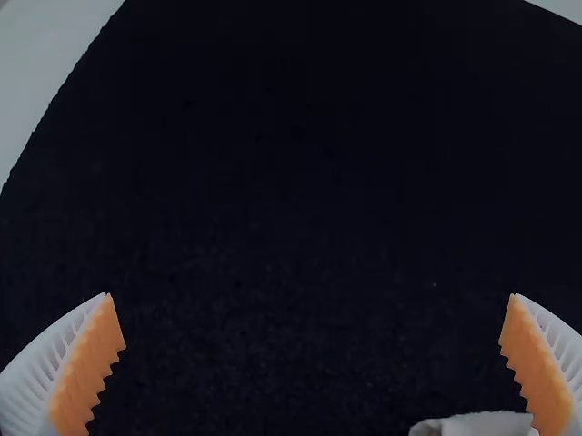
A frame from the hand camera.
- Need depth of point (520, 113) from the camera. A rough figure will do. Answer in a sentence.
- In camera coordinates, point (520, 113) has a depth of 466 mm.
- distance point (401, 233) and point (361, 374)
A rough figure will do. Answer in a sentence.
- The direct distance between point (401, 233) and point (361, 374) works out to 110 mm.
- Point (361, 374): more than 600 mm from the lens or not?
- no
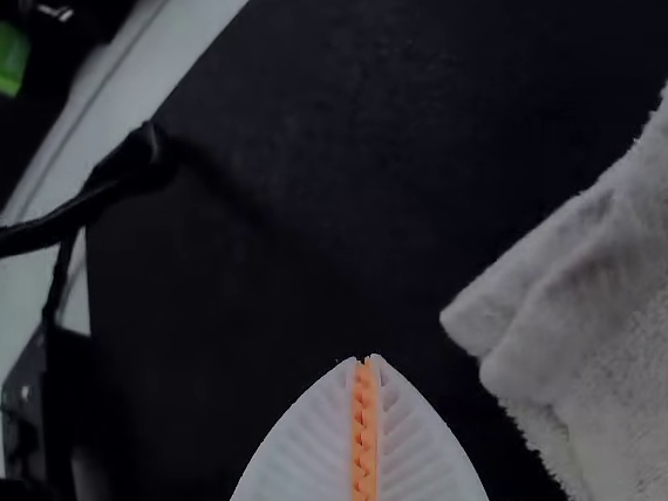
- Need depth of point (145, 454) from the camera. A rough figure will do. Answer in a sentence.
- In camera coordinates, point (145, 454) has a depth of 309 mm.
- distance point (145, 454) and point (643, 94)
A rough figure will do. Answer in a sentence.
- The direct distance between point (145, 454) and point (643, 94) works out to 282 mm.
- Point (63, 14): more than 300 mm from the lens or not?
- yes
